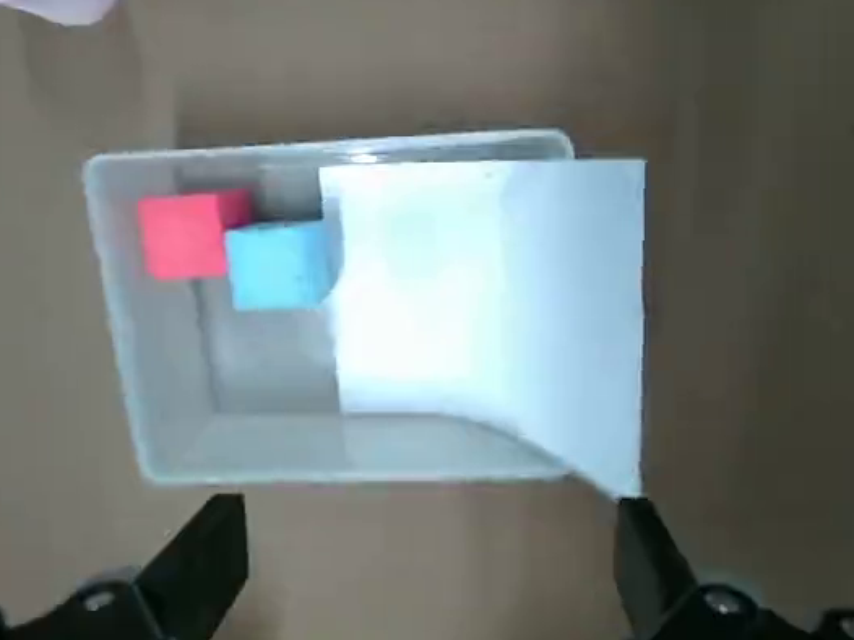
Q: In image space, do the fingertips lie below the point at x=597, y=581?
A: no
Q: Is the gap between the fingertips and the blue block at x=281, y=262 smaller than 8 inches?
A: no
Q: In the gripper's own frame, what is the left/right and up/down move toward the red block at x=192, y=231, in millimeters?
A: 197 millimeters to the left and 63 millimeters up
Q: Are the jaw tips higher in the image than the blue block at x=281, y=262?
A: no
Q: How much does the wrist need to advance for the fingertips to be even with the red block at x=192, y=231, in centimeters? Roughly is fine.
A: 30 centimeters
